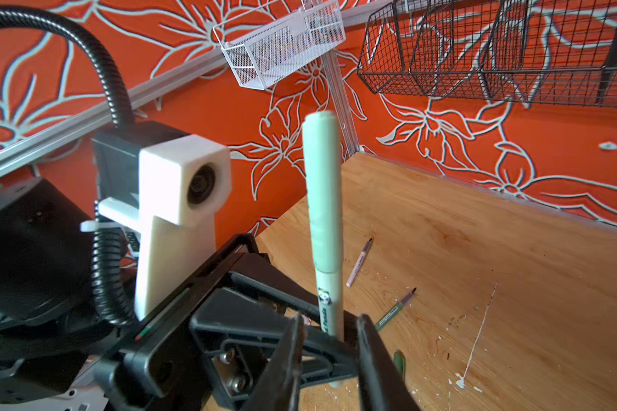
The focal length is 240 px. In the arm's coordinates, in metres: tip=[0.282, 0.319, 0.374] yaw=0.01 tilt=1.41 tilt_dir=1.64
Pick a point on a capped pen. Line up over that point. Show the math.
Capped pen: at (331, 298)
Going straight down, the gripper lands at: (343, 352)
Offset right in the image ~ 0.002 m
Offset up in the image ~ 0.010 m
Image right, in the arm's axes = (cos(yaw), sin(yaw)) = (cos(0.01), sin(0.01)) = (1.000, 0.010)
Image up, in the arm's axes = (-sin(yaw), cos(yaw)) = (-0.010, 1.000)
Move = offset right * image right + offset up * image up = 0.002 * (1.000, 0.010) + 0.010 * (-0.010, 1.000) = (0.002, 0.010) m
Goal = tip + move = (0.282, 0.319) + (0.002, 0.010) = (0.284, 0.329) m
Distance to move = sqrt(0.002**2 + 0.010**2) = 0.010 m
Already lined up (within 0.02 m)? 0.010 < 0.02, so yes
